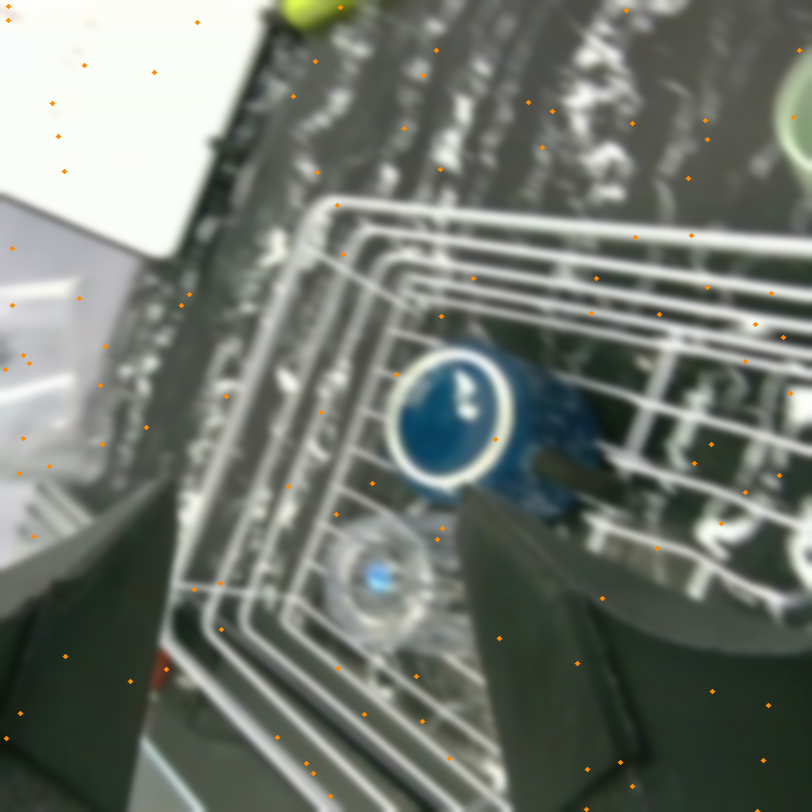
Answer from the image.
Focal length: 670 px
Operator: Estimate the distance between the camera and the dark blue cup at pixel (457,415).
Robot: ~0.329 m
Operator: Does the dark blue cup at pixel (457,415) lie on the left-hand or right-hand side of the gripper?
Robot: right
